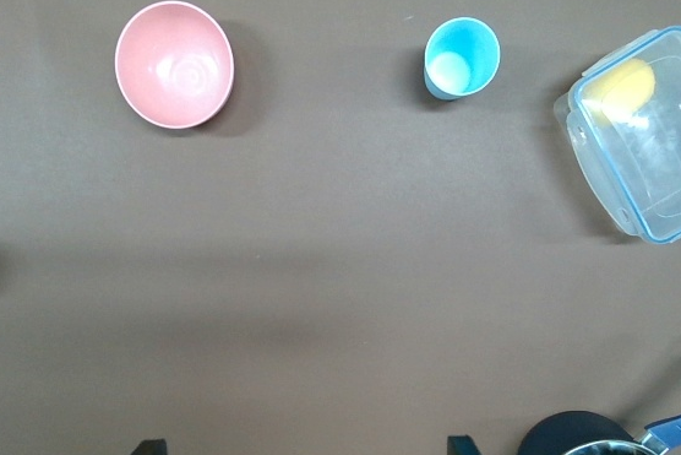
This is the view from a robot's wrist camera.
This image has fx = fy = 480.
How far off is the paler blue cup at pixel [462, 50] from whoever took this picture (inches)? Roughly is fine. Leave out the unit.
21
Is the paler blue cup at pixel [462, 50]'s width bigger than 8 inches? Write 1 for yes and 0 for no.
0
